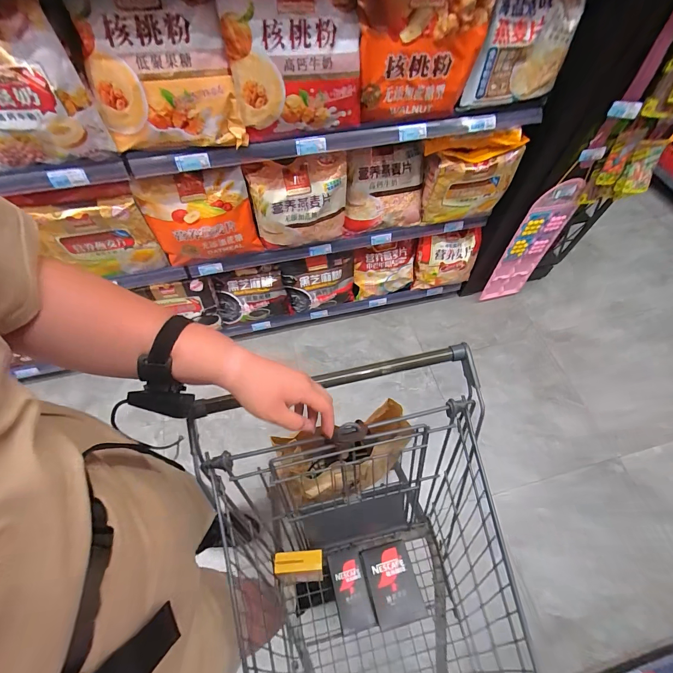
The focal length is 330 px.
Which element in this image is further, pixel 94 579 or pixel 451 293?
pixel 451 293

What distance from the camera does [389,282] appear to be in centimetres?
148.4

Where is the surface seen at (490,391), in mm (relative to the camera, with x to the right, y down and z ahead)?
(667, 238, 1428)

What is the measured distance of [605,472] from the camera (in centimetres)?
129.0

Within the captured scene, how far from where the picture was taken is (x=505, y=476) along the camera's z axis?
1307 mm

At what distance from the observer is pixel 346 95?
81.1cm

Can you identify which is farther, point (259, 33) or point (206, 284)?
point (206, 284)

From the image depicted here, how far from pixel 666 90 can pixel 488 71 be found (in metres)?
0.507

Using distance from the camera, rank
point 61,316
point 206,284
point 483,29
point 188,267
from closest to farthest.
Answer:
point 61,316
point 483,29
point 188,267
point 206,284

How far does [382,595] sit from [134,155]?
122.4 cm

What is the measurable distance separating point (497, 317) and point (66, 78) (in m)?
1.716

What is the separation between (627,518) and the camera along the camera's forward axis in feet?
3.991

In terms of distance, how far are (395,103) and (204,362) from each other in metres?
0.833

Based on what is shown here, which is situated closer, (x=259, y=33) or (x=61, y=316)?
(x=61, y=316)

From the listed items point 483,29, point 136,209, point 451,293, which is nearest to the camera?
point 483,29

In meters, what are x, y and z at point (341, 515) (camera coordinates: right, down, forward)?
(0.010, 0.402, 0.739)

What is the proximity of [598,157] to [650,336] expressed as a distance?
1.036 meters

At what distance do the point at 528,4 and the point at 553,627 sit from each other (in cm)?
175.0

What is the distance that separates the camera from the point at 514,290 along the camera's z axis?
164.7cm

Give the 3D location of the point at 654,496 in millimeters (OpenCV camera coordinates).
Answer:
(1216, 612, 1260)

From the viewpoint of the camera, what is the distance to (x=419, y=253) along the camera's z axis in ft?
4.543

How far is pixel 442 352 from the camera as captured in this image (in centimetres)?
60.4

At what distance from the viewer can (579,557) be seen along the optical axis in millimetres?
1167
